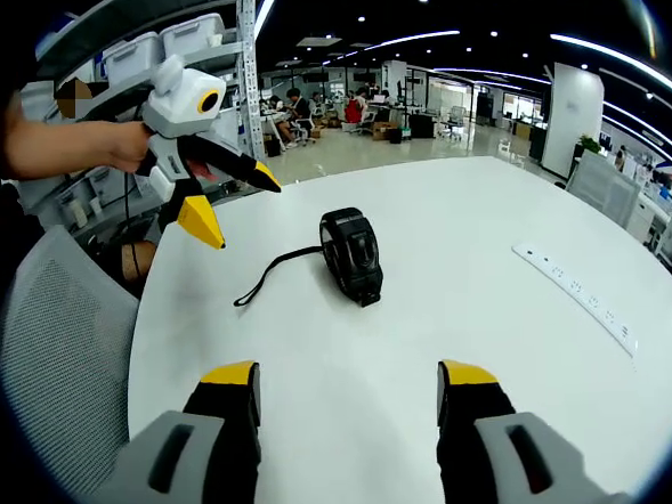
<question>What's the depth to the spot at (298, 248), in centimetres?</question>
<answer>35.7cm</answer>
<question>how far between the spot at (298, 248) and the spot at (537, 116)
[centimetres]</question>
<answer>680.2cm</answer>
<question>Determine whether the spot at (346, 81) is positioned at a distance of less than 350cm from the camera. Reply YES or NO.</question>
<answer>NO</answer>
